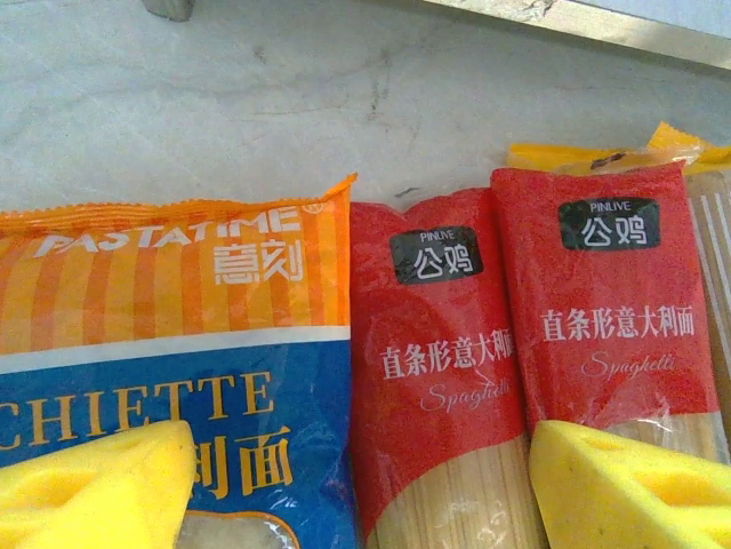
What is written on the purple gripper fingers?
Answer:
The fingers are yellow, with no visible writing.
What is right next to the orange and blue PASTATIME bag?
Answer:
A red pack of spaghetti.
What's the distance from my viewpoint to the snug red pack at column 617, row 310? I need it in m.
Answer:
I'd estimate 0.170 m.
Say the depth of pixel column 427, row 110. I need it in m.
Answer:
Maybe 0.226 m.
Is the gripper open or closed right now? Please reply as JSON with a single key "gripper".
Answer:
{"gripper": "open"}
